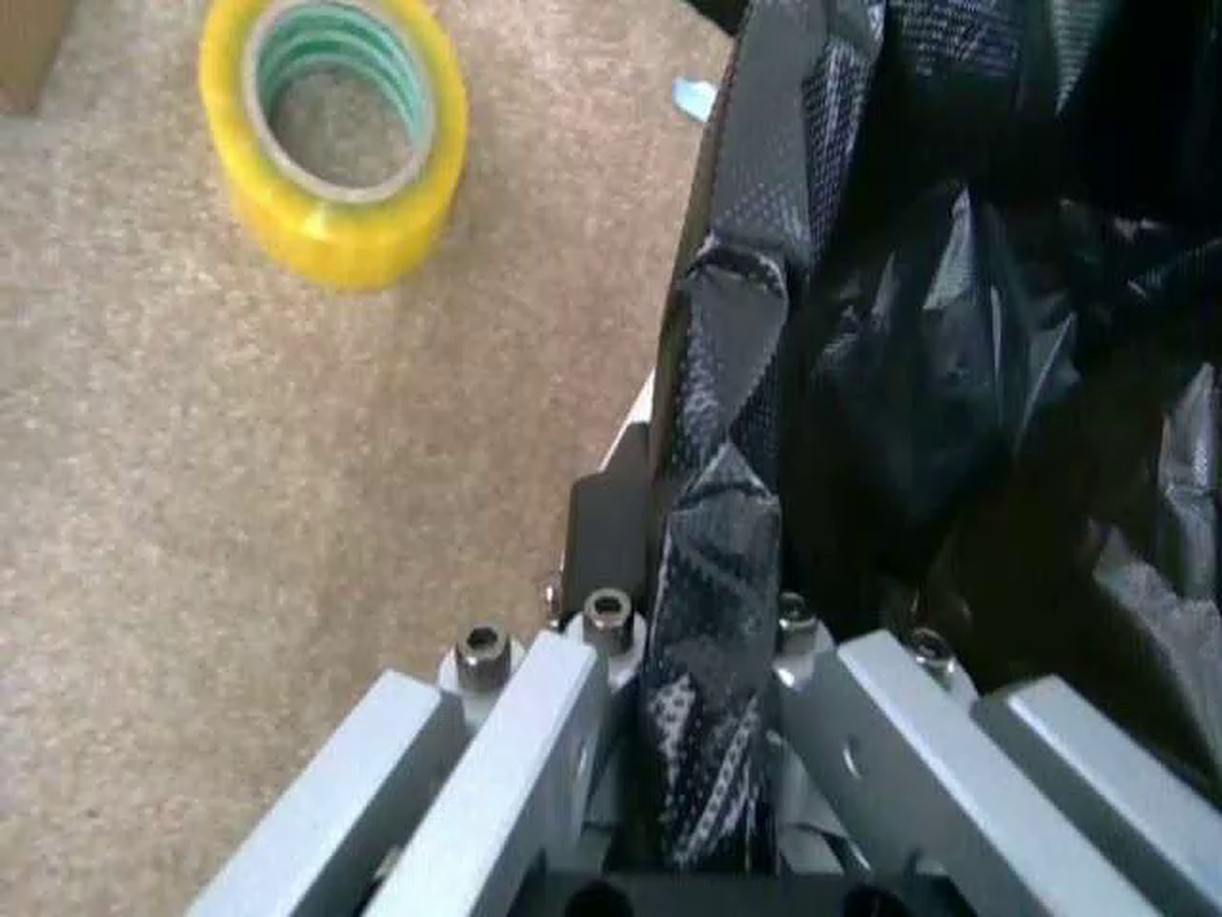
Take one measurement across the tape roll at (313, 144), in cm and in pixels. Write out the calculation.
Actual span ≈ 11.3 cm
Opposite edges: (214, 144), (464, 144)
Apparent span = 464 - 214 = 250 px
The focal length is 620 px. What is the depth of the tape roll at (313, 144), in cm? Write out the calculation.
Distance = focal length × actual span / apparent span = 620 × 11.3 / 250 = 28.0 cm
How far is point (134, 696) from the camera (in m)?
0.261
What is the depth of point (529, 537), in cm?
34.5
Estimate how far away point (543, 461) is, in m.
0.354
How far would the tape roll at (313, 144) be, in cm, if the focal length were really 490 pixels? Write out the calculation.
Distance = focal length × actual span / apparent span = 490 × 11.3 / 250 = 22.1 cm
